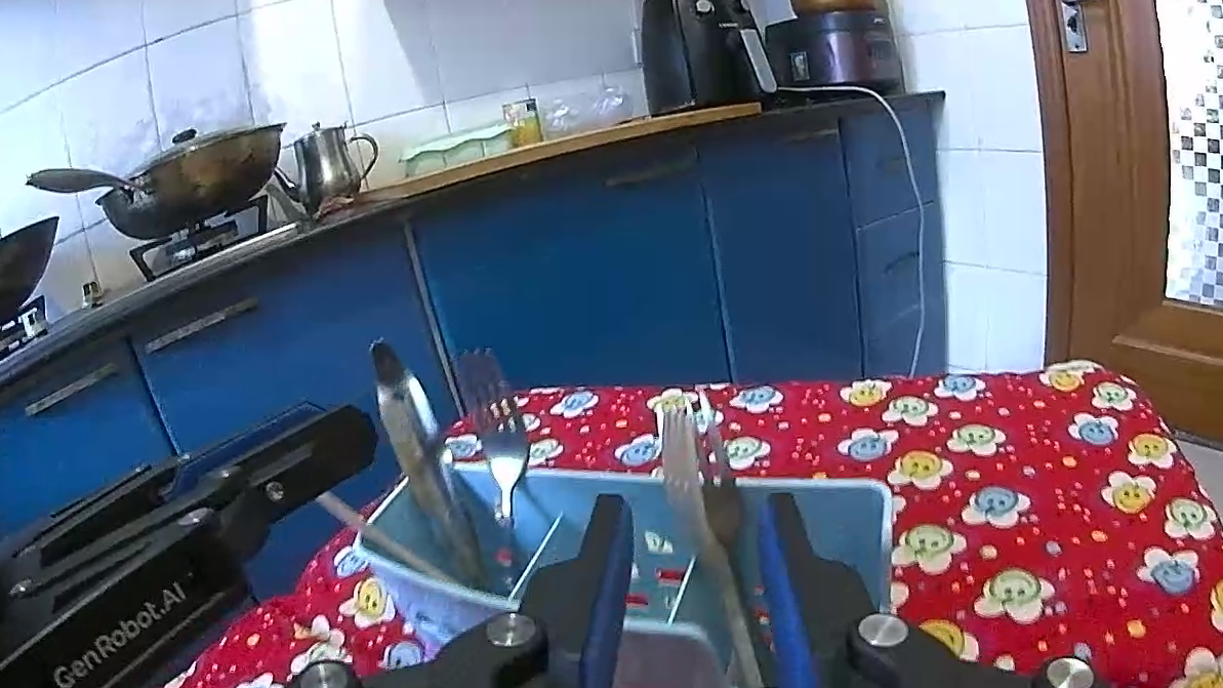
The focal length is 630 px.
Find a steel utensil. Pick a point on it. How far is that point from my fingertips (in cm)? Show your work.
Where the fingertips would meet: at (696, 526), depth ~ 12.9 cm
Steel utensil: at (497, 420), depth ~ 23.7 cm
Forward = object depth - fingertip depth = 23.7 - 12.9 = 10.8 cm
Right of the fingertips ~ -7.6 cm
Down from the fingertips ~ -1.0 cm
Distance = sqrt(forward**2 + right**2 + down**2) = sqrt(10.8**2 + (-7.6)**2 + (-1.0)**2) = 13.2 cm
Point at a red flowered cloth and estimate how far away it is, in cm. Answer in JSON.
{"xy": [1056, 522], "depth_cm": 29.6}
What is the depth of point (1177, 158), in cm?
98.6
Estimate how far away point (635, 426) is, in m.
0.491
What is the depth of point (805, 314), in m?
1.222
